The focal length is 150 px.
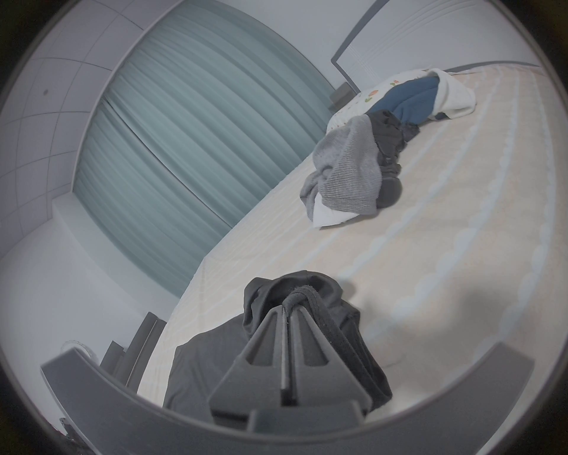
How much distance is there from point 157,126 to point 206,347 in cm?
185.6

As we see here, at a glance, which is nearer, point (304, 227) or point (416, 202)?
point (416, 202)

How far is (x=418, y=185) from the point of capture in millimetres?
173

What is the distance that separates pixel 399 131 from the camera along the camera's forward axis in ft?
0.808

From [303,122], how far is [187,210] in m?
1.462

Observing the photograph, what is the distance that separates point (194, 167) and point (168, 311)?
205.9 cm

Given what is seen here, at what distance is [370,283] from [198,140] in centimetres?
163.1

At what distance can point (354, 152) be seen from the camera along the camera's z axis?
0.199 m

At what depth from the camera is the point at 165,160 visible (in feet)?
4.026

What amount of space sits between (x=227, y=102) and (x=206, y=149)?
1.564 feet

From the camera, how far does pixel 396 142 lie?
24.4 centimetres

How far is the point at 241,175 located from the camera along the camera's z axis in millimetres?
1377

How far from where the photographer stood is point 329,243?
0.241 meters

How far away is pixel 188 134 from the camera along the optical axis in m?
1.158

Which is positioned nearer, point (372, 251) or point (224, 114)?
point (372, 251)

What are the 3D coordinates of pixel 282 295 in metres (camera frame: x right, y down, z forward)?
(-0.001, 0.076, 0.164)

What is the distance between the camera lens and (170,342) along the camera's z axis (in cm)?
44.7

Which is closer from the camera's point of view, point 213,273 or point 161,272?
point 213,273

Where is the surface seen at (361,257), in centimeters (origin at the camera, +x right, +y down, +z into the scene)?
(9.7, 3.7, 17.7)

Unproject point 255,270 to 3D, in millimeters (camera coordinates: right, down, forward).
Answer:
(-70, 104, 370)

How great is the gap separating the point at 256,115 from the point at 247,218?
939 mm

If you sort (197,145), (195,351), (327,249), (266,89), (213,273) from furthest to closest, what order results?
(197,145) → (266,89) → (213,273) → (195,351) → (327,249)

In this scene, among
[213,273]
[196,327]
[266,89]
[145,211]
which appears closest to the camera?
[196,327]
